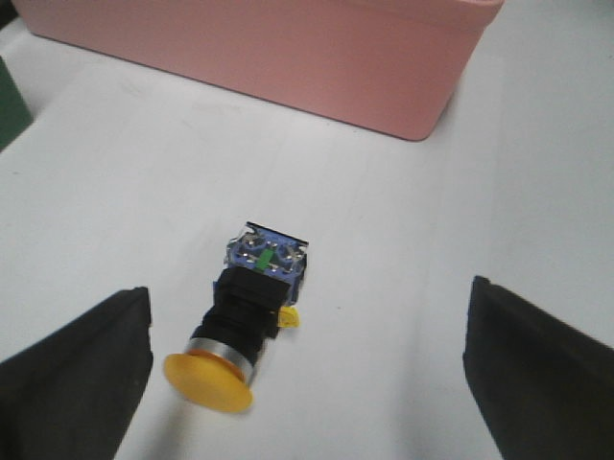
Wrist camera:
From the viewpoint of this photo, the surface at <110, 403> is 8cm away.
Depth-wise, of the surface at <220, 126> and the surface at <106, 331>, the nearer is the surface at <106, 331>.
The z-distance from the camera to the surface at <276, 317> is 20cm.
